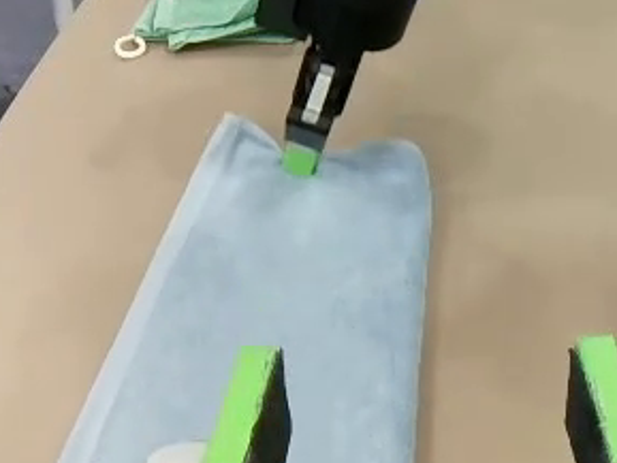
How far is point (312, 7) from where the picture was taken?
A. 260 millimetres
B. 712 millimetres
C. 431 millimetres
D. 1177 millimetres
C.
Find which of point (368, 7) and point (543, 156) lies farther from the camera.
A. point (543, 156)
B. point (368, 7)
A.
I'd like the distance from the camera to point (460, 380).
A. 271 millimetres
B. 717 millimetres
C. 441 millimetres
C.
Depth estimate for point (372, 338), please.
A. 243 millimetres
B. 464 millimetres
B.
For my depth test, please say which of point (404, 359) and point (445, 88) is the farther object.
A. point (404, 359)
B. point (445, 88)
B.
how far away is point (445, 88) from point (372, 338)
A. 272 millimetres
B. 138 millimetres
A.
